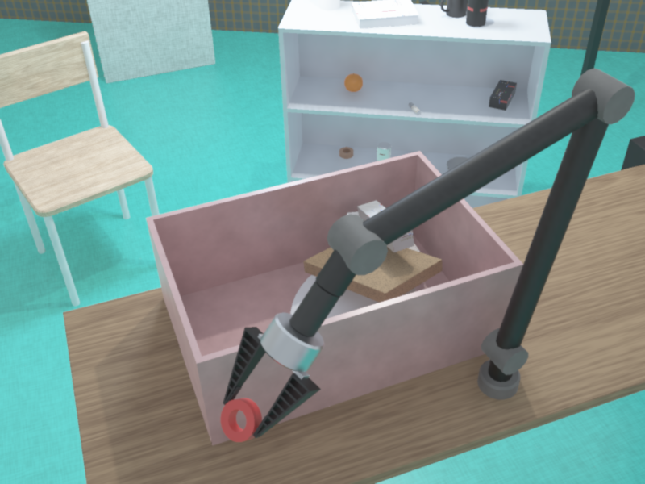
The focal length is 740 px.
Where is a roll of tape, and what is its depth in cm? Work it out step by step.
Location: (230, 419)
Edge pixels: (241, 398), (241, 441)
Size in the image = 441 - 398 = 43 px
Physical size ≈ 6.0 cm
Distance from the camera = focal length × physical size / size in the image = 740 × 6.0 / 43 = 103.3 cm
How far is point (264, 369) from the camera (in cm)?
122.5
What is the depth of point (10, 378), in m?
2.549
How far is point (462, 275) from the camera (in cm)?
153.7
